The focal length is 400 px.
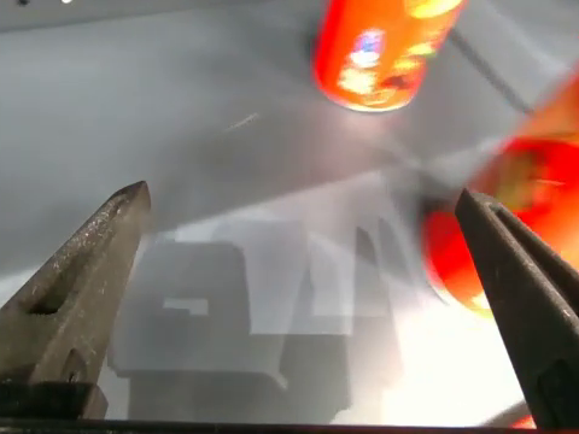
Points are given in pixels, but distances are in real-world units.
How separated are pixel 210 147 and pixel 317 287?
0.308ft

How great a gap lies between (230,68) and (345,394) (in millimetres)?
196

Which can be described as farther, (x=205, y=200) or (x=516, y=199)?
(x=205, y=200)

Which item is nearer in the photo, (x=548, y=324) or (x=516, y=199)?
(x=548, y=324)

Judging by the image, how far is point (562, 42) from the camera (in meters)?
0.37

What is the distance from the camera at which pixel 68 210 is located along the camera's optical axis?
17.8 centimetres

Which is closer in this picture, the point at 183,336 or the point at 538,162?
the point at 538,162

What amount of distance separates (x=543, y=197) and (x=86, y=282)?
5.53 inches

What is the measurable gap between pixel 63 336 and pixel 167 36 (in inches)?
9.02

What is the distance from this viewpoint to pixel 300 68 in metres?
0.26

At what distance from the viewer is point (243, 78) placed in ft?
0.80

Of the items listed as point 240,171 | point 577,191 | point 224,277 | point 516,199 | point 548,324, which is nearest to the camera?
point 548,324

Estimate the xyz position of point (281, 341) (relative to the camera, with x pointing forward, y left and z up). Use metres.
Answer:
(0.165, 0.003, -0.052)

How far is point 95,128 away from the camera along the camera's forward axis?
0.20 m

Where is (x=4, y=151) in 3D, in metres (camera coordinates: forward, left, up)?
(0.188, 0.141, 0.033)

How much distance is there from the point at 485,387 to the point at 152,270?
0.15 m

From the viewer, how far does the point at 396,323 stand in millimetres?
180

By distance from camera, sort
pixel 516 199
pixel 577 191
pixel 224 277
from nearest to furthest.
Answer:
pixel 577 191 → pixel 516 199 → pixel 224 277

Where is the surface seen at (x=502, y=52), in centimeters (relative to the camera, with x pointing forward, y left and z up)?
(33.9, -17.8, 13.8)

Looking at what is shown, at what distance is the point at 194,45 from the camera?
25.1 cm

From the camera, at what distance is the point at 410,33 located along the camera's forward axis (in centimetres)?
20.1

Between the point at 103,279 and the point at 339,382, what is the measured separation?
10.9 cm

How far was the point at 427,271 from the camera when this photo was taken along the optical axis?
0.651 ft
